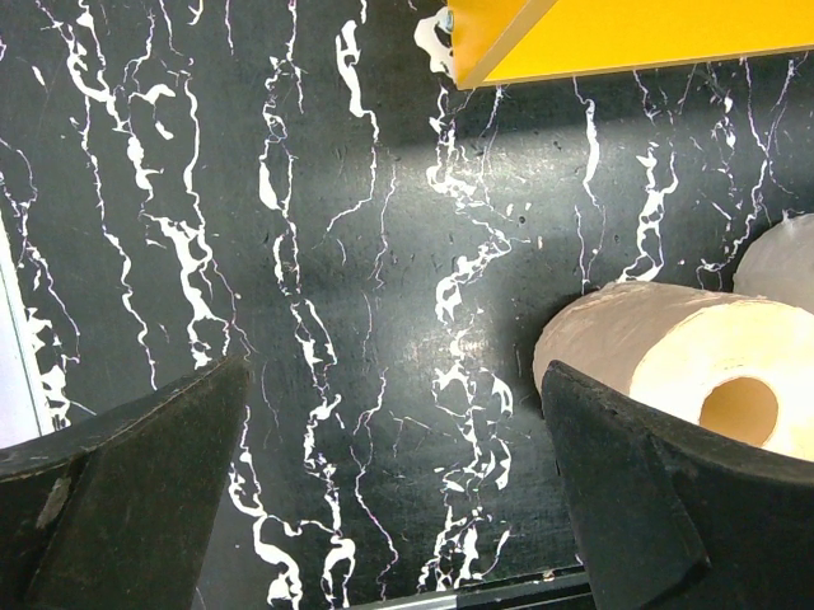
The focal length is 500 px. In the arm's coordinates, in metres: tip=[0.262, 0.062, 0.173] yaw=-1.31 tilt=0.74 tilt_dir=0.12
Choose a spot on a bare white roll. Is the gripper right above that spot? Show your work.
Bare white roll: pixel (776, 270)
Where the gripper would land: (363, 303)
Error right in the picture ≈ 0.247 m
Error up in the picture ≈ 0.022 m
Picture right, in the arm's axes = (cos(yaw), sin(yaw)) = (cos(-1.31), sin(-1.31)) = (0.258, -0.966)
Picture up, in the arm's axes = (-sin(yaw), cos(yaw)) = (0.966, 0.258)
Move = error right · picture right + error up · picture up = 0.247 · (0.258, -0.966) + 0.022 · (0.966, 0.258) = (0.085, -0.233) m
New position = tip + move = (0.262, 0.062) + (0.085, -0.233) = (0.347, -0.171) m
Length of the move = √(0.085² + (-0.233)²) = 0.248 m
Lined up (within 0.02 m)? 0.248 ≥ 0.02, so no
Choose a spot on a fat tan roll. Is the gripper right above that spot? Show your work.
Fat tan roll: pixel (719, 361)
Where the gripper would land: (363, 303)
Error right in the picture ≈ 0.152 m
Error up in the picture ≈ -0.014 m
Picture right, in the arm's axes = (cos(yaw), sin(yaw)) = (cos(-1.31), sin(-1.31)) = (0.258, -0.966)
Picture up, in the arm's axes = (-sin(yaw), cos(yaw)) = (0.966, 0.258)
Move = error right · picture right + error up · picture up = 0.152 · (0.258, -0.966) + (-0.014) · (0.966, 0.258) = (0.026, -0.150) m
New position = tip + move = (0.262, 0.062) + (0.026, -0.150) = (0.288, -0.088) m
Length of the move = √(0.026² + (-0.150)²) = 0.152 m
Lined up (within 0.02 m)? 0.152 ≥ 0.02, so no
